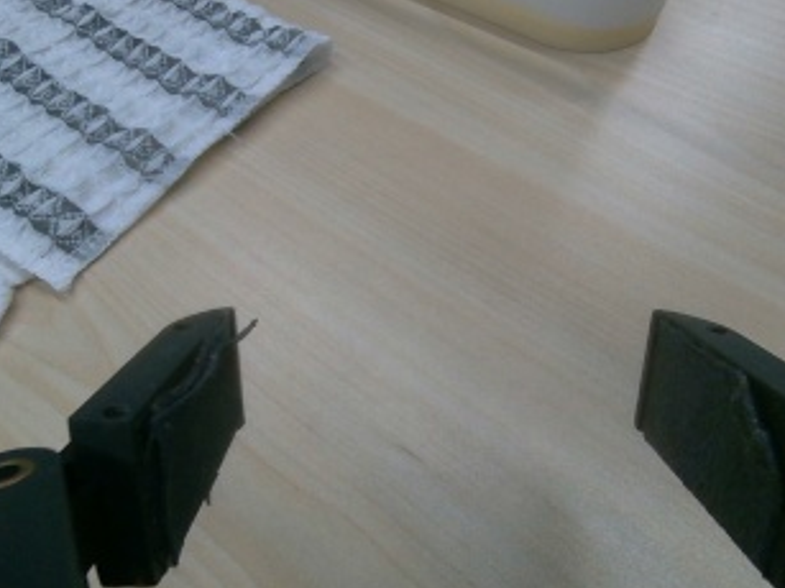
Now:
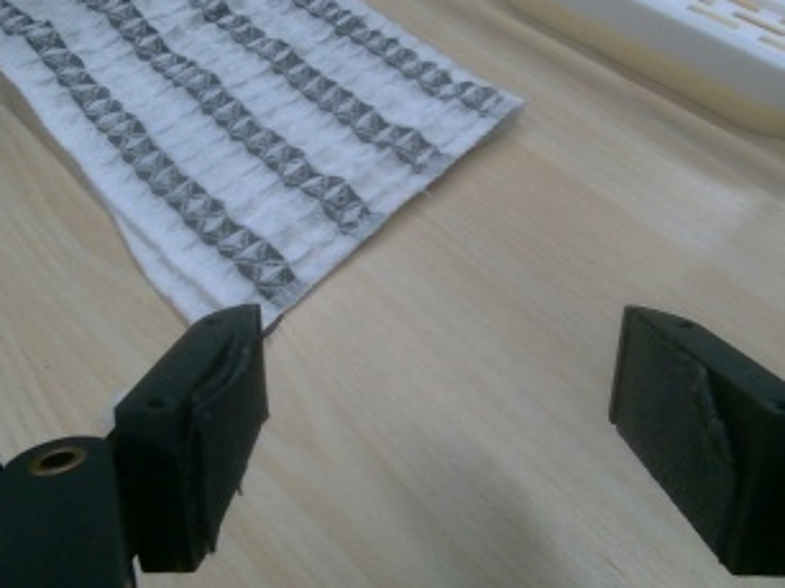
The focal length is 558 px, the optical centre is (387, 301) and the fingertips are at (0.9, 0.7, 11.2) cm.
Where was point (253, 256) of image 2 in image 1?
[48, 212]
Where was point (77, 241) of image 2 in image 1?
out of view
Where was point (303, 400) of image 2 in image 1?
[106, 343]
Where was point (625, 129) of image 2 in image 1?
[433, 57]
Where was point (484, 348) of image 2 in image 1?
[291, 272]
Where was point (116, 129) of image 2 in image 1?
out of view
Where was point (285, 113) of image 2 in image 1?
[90, 74]
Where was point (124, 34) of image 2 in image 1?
out of view
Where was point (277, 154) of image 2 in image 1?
[79, 113]
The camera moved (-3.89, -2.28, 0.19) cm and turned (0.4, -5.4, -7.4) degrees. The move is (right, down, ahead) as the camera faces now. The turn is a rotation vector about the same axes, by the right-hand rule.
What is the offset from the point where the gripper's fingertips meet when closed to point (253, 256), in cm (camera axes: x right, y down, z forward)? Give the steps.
Same point in image 1: (48, 212)
Lens distortion: small
With the camera's turn undone = (48, 212) rotated by (-0.4, 5.4, 7.4) degrees = (130, 183)
Disparity in x = 130 - 253 = -123 px
Pixels from centre = 130 - 387 = -257 px
Depth = (focal length · move right - pixels from centre · move ahead) / disparity = (558 · (-3.89) - (-257) · 0.19) / (-123) = (-2170.62 - (-48.83)) / (-123) = -2121.79 / (-123) = 17.3 cm
Right of the camera = (x - centre x) · depth / focal length = (253 - 387) · 17.3 / 558 = -4.2 cm
Down from the camera = (y - centre y) · depth / focal length = (256 - 301) · 17.3 / 558 = -1.4 cm
From the fingertips = (right, down, depth) - fingertips = (-4.2, -1.4, 17.3) - (0.9, 0.7, 11.2) = (-5.1, -2.1, 6.1) cm
If I closed now, would that point be between the fingertips? no
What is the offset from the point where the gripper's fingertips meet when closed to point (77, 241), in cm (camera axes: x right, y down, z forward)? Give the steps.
Same point in image 1: out of view, so can't triangulate
Estimated depth ≈ 18.0 cm
Right of the camera = (x - centre x) · depth / focal length = (77 - 387) · 18.0 / 558 = -10.0 cm
Down from the camera = (y - centre y) · depth / focal length = (241 - 301) · 18.0 / 558 = -1.9 cm
From the fingertips = (right, down, depth) - fingertips = (-10.0, -1.9, 18.0) - (0.9, 0.7, 11.2) = (-10.9, -2.6, 6.8) cm
If I closed now, would that point be between the fingertips? no
